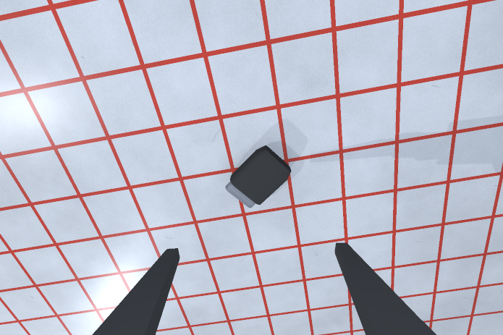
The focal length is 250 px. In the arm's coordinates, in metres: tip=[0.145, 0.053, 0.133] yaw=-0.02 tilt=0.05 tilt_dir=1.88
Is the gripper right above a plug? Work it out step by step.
Plug: at (258, 177)
Spot straight below the gripper: (257, 183)
Offset right in the image ≈ 0.002 m
Offset up in the image ≈ 0.004 m
Image right, in the arm's axes = (cos(yaw), sin(yaw)) = (cos(-0.02), sin(-0.02)) = (1.000, -0.020)
Image up, in the arm's axes = (-sin(yaw), cos(yaw)) = (0.020, 1.000)
Move = offset right × image right + offset up × image up = 0.002 × (1.000, -0.020) + 0.004 × (0.020, 1.000) = (0.002, 0.004) m
New position = tip + move = (0.145, 0.053) + (0.002, 0.004) = (0.147, 0.057) m
Distance to move = √(0.002² + 0.004²) = 0.004 m
Lined up (within 0.02 m)? 0.004 < 0.02, so yes
